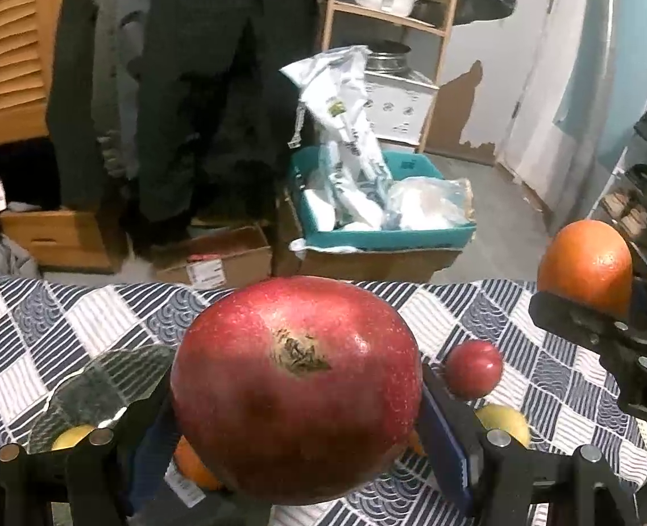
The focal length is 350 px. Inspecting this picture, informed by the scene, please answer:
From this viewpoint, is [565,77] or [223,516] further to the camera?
[565,77]

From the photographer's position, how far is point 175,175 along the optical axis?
537mm

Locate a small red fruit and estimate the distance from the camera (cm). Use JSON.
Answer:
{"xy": [474, 368], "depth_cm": 35.9}

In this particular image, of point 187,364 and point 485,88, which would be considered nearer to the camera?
point 187,364

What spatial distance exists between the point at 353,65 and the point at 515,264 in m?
1.032

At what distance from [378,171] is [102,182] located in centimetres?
53.0

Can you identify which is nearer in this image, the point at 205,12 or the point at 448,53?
the point at 205,12

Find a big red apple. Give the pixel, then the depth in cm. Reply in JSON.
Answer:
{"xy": [298, 391], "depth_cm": 6.9}

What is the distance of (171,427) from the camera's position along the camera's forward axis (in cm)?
8.0

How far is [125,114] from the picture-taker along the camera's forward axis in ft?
1.498

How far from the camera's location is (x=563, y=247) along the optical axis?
135 mm

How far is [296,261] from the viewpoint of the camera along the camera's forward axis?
65.9cm

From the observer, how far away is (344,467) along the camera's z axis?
0.232 feet

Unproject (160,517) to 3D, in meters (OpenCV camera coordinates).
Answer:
(-0.144, 0.231, 0.228)

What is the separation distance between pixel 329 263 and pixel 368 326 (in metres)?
0.539

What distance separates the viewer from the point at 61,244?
0.706 metres

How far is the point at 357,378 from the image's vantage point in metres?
0.074

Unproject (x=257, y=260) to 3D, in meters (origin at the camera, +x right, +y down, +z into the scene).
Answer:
(-0.150, -0.005, 0.781)

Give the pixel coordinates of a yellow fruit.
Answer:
(73, 438)

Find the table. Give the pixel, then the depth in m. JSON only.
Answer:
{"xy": [16, 323], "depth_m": 0.312}

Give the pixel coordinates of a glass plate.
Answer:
(102, 385)

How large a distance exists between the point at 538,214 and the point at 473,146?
52.6 cm

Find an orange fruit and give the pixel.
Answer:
[195,465]
